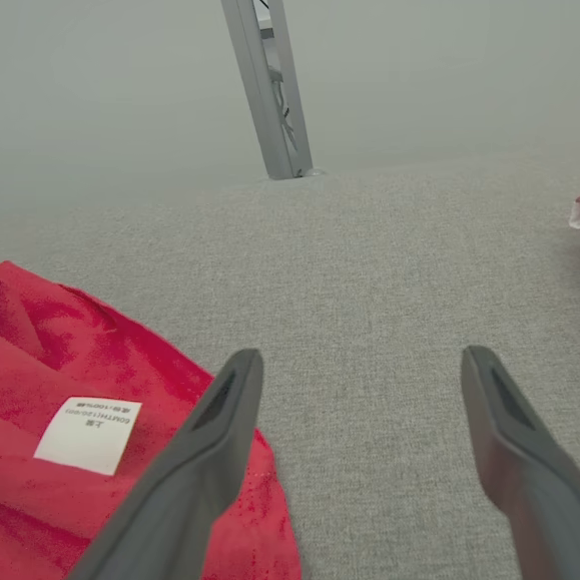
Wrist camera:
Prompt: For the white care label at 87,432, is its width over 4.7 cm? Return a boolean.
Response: false

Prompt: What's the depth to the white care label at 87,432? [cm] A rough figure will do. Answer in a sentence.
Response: The white care label at 87,432 lies at roughly 17 cm from the camera.

